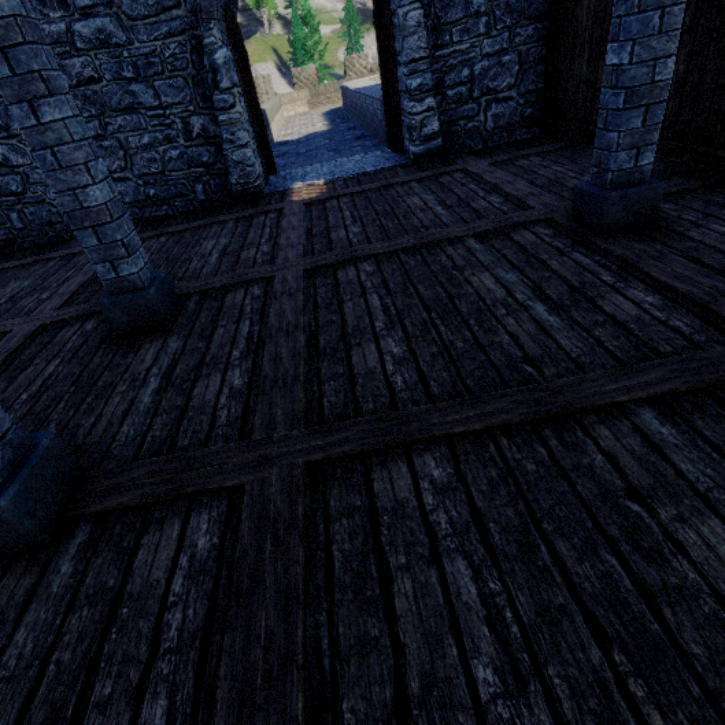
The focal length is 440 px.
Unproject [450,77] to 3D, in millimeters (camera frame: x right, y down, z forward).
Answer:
(1483, -4864, 7858)

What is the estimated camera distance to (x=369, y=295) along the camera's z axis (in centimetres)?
404

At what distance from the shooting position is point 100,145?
25.4 ft

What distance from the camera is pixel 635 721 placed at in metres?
1.28

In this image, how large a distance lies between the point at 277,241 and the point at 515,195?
3.08 m

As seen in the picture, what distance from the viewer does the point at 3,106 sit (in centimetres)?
726

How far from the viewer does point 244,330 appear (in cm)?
386

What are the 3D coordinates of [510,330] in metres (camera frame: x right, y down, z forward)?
(1.04, -0.22, 3.17)

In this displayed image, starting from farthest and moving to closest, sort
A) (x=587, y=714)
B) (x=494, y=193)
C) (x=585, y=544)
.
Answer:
1. (x=494, y=193)
2. (x=585, y=544)
3. (x=587, y=714)

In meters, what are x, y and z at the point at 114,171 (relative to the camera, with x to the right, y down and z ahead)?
(-4.51, -3.44, 7.96)

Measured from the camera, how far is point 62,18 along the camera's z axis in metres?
6.81

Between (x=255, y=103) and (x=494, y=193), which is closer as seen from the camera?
(x=494, y=193)

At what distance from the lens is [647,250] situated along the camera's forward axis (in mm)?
3778

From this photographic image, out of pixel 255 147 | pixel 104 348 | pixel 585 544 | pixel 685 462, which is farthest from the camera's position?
pixel 255 147

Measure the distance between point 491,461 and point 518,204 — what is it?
4213mm

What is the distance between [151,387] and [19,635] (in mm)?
1835

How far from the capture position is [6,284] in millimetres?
6505

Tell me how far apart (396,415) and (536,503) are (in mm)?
883

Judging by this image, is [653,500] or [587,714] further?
[653,500]

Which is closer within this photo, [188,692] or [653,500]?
[188,692]

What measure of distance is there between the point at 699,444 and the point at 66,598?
3008mm

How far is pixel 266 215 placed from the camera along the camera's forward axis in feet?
23.6

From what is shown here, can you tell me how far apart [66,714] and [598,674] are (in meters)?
1.87
